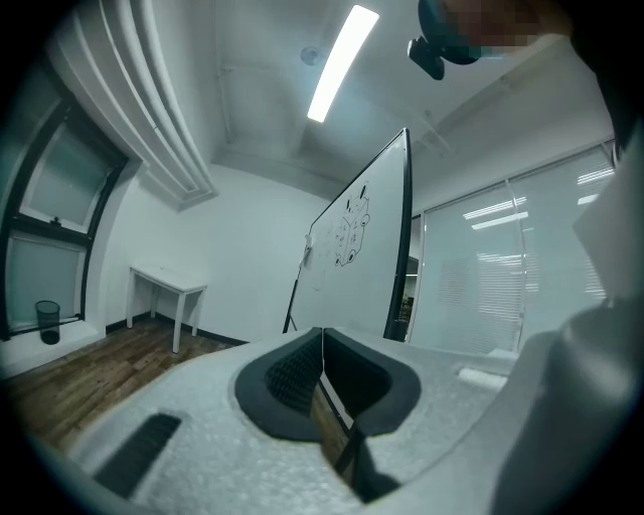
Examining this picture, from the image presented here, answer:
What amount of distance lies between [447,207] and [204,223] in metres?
3.313

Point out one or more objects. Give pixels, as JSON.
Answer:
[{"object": "whiteboard", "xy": [357, 241]}]

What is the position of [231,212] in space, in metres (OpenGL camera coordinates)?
(-1.341, 0.625, -2.025)

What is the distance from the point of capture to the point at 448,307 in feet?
4.183

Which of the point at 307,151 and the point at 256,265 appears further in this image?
the point at 307,151

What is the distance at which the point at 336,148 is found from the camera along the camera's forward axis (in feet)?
8.154

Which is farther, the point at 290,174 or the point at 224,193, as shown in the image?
the point at 290,174

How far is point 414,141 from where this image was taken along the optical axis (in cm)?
189.8

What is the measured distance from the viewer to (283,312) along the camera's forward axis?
82.44 inches

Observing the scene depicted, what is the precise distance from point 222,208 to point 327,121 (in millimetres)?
2128

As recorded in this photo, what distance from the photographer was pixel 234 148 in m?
2.205

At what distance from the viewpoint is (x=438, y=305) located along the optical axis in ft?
4.554

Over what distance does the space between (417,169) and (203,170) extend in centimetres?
316.5

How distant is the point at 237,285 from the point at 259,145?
249.8 centimetres

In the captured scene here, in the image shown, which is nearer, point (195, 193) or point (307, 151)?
point (195, 193)

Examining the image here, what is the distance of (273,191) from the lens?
2.260 meters

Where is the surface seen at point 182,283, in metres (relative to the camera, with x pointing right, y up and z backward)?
(-1.612, -0.329, -1.377)

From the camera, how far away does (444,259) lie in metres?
1.476
